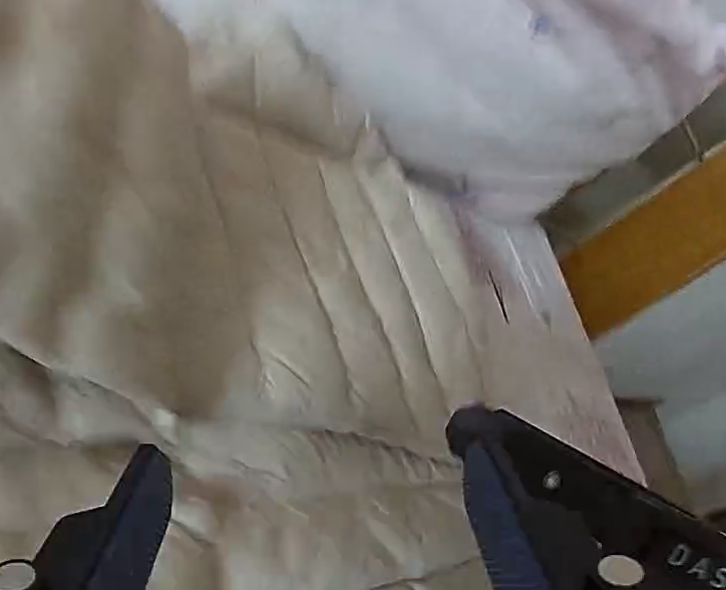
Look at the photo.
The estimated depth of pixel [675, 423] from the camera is 151.2 inches.
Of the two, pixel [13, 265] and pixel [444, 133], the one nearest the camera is pixel [13, 265].
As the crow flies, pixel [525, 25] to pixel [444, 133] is 4.1 inches.
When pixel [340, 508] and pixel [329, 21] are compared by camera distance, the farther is pixel [329, 21].
